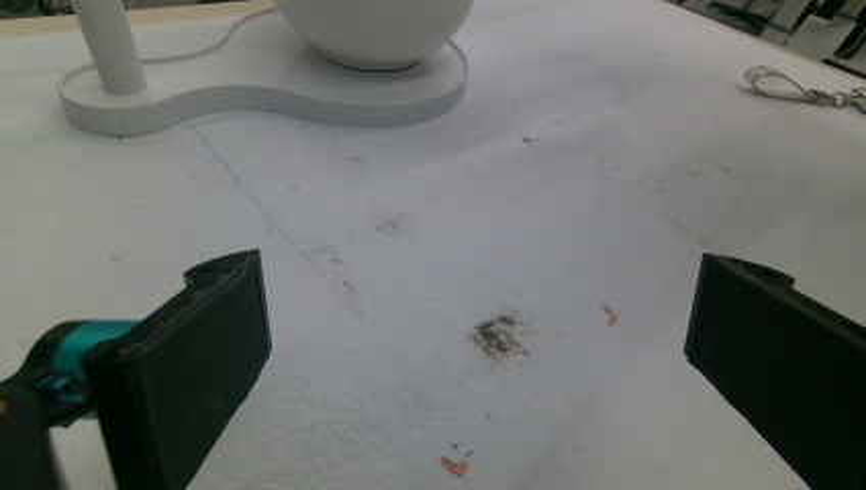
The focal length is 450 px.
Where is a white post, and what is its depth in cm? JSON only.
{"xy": [107, 47], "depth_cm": 21.8}
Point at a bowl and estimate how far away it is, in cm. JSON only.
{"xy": [374, 31], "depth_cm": 25.5}
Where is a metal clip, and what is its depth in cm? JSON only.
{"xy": [818, 99], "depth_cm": 43.6}
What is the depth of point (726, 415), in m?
0.17
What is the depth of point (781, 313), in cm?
7.2
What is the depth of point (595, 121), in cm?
32.8
